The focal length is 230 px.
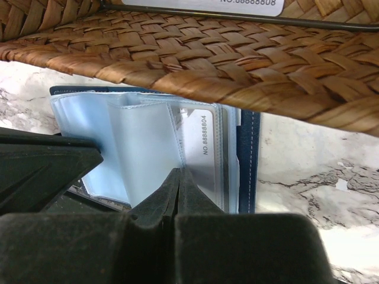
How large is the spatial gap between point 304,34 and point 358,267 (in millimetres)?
144

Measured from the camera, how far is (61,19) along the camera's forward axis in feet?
0.355

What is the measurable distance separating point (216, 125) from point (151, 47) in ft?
0.205

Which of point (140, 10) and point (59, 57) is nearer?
point (59, 57)

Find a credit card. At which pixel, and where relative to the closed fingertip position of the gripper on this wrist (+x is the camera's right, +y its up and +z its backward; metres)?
(204, 153), offset (0.014, 0.013, 0.009)

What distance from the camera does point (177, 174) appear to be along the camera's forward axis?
5.11 inches

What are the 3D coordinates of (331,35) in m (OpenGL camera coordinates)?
(0.052, 0.040, -0.086)

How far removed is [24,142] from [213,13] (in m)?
0.139

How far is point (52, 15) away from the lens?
10.4 cm

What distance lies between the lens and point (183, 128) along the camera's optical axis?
138 millimetres

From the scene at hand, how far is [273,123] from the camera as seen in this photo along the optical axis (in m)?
0.126

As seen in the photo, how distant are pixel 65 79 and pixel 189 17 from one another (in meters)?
0.113

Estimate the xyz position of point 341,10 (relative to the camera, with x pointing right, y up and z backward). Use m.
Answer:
(0.061, 0.054, -0.093)

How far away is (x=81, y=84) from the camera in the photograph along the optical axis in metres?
0.171

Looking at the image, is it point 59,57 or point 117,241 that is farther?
point 59,57

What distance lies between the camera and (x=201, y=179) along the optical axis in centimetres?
14.9

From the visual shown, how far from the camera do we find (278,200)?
0.478ft
